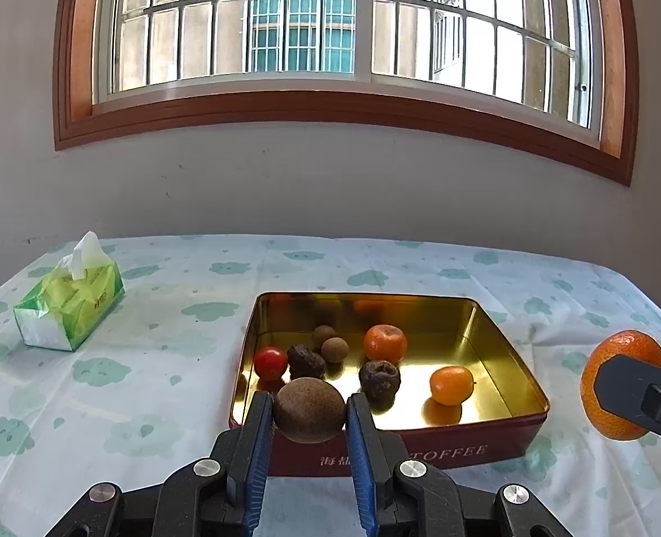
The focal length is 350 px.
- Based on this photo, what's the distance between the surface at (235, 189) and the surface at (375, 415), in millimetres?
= 602
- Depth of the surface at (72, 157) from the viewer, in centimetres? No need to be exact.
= 67
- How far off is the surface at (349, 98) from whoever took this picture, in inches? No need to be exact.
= 26
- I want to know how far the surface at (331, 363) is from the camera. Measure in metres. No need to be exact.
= 0.32
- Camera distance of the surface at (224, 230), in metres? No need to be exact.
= 0.76
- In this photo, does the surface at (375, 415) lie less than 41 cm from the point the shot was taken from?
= yep
